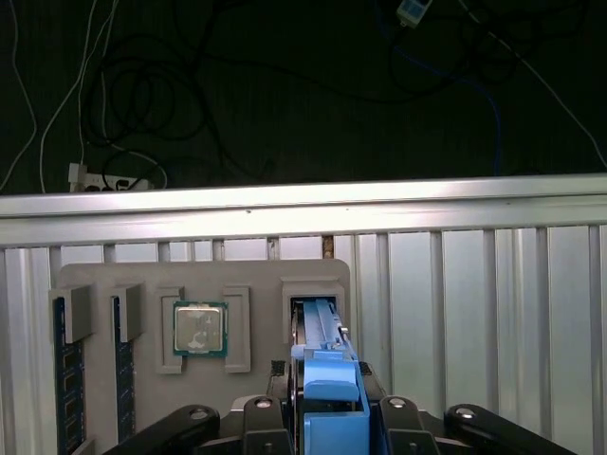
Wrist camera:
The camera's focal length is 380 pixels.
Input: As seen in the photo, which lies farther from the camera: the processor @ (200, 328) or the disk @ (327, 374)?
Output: The processor.
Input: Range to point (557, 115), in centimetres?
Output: Around 110.6 centimeters.
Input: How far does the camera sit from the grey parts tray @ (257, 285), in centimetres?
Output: Around 26.5 centimeters.
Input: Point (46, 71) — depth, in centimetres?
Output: Around 109.8 centimeters.
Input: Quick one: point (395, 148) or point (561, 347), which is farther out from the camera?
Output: Point (395, 148).
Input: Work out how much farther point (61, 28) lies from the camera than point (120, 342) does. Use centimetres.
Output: Around 84.9 centimeters.
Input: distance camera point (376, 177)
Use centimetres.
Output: Around 109.8 centimeters.
